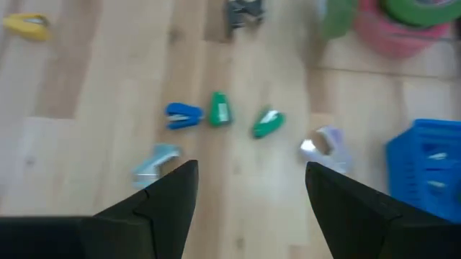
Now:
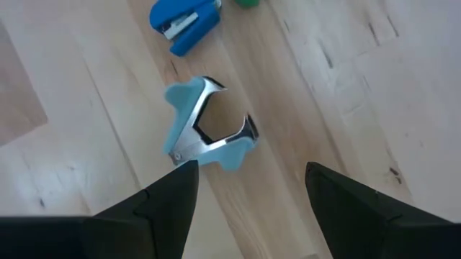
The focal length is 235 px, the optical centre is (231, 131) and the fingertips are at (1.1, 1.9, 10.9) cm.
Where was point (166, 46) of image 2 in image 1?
[165, 122]
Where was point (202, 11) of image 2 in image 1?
[192, 118]
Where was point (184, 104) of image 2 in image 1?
[157, 153]
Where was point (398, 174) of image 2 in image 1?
[241, 242]
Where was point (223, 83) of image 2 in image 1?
[183, 154]
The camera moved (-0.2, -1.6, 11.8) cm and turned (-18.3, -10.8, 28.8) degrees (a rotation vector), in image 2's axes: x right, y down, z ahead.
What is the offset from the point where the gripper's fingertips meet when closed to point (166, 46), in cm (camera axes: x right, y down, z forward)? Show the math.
Same point in image 1: (165, 122)
Lens distortion: small
Corrected for the turn = (165, 122) rotated by (18.3, 10.8, -28.8) degrees = (193, 71)
Parallax in x = 193 - 166 = 27 px
Pixels from centre = 193 - 231 = -38 px
Depth = (focal length * move right - pixels from centre * move ahead) / parallax = (235 * (-0.2) - (-38) * 11.8) / 27 = (-47 - (-448.4)) / 27 = 401.4 / 27 = 14.9 cm
Right of the camera = (x - centre x) * depth / focal length = (166 - 231) * 14.9 / 235 = -4.1 cm
Down from the camera = (y - centre y) * depth / focal length = (46 - 131) * 14.9 / 235 = -5.4 cm
From the fingertips = (right, down, depth) - fingertips = (-4.1, -5.4, 14.9) - (1.1, 1.9, 10.9) = (-5.2, -7.3, 4.0) cm
Would the fingertips close on that exact spot? no
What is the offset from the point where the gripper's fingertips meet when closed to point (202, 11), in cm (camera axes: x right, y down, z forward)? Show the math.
Same point in image 1: (192, 118)
Lens distortion: small
Corrected for the turn = (192, 118) rotated by (18.3, 10.8, -28.8) degrees = (213, 53)
Parallax in y = 53 - 11 = 42 px
Pixels from centre = 53 - 131 = -78 px
Depth = (focal length * move down - pixels from centre * move ahead) / parallax = (235 * (-1.6) - (-78) * 11.8) / 42 = (-376 - (-920.4)) / 42 = 544.4 / 42 = 13.0 cm
Right of the camera = (x - centre x) * depth / focal length = (202 - 231) * 13.0 / 235 = -1.6 cm
Down from the camera = (y - centre y) * depth / focal length = (11 - 131) * 13.0 / 235 = -6.6 cm
From the fingertips = (right, down, depth) - fingertips = (-1.6, -6.6, 13.0) - (1.1, 1.9, 10.9) = (-2.7, -8.5, 2.1) cm
Would the fingertips close on that exact spot? no
